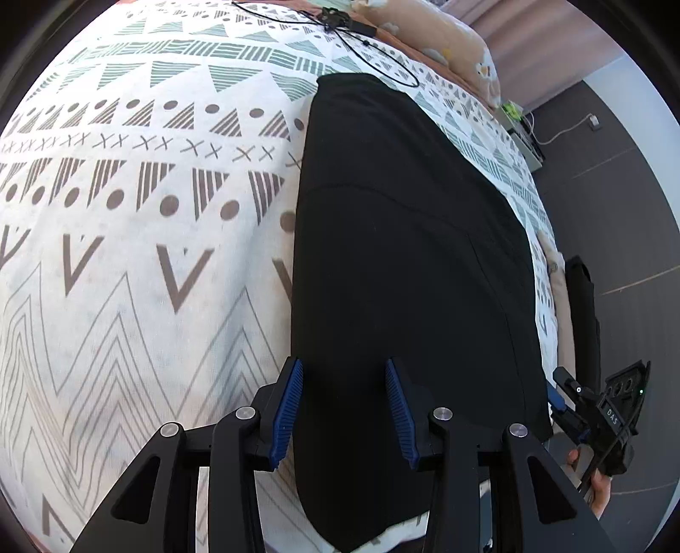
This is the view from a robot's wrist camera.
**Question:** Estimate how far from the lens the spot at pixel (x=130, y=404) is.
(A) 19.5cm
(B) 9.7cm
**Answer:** (B) 9.7cm

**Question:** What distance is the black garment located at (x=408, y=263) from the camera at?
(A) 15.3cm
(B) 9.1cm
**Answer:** (A) 15.3cm

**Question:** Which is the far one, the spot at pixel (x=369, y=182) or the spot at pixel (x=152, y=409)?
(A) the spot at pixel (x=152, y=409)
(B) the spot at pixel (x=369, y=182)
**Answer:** (B) the spot at pixel (x=369, y=182)

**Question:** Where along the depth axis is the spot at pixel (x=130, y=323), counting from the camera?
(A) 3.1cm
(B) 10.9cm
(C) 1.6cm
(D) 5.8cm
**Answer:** (B) 10.9cm

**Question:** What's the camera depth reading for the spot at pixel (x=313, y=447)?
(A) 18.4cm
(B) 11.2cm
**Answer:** (B) 11.2cm

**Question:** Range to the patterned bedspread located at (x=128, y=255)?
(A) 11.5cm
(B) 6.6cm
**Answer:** (A) 11.5cm

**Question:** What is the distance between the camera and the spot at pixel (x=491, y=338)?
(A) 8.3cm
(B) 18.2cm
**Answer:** (B) 18.2cm

